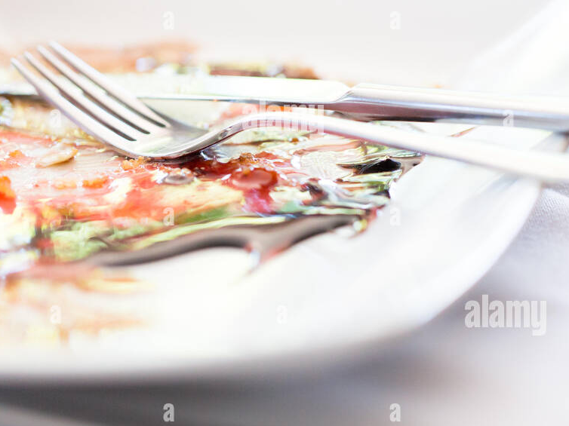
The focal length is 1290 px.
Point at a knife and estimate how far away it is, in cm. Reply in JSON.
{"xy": [440, 102], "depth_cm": 35.3}
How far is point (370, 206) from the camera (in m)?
0.34
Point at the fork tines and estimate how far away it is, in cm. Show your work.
Location: (89, 95)
Edge pixels: (12, 58), (152, 133)
Span in the image = sqrt((152 - 12)^2 + (133 - 58)^2) = 159 px
Real span ≈ 4.9 cm
Depth = focal length * real span / span in the image = 1290 * 4.9 / 159 = 39.8 cm
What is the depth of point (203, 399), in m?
0.30
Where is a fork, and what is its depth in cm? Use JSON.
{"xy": [187, 140], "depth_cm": 37.4}
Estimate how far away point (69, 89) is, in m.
0.40
